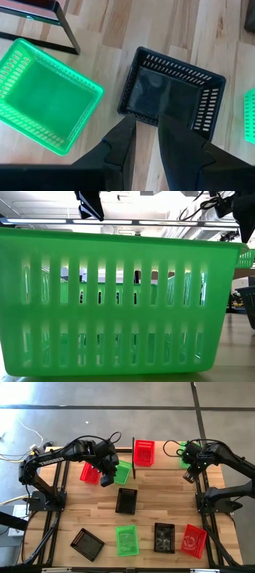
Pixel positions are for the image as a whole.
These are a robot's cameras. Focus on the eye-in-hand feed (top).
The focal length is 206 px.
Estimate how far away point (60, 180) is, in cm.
3.4
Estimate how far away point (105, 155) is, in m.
0.063
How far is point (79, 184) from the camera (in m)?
0.035
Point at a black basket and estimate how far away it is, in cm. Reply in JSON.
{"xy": [171, 96], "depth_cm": 37.7}
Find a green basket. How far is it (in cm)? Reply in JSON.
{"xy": [39, 96], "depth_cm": 34.6}
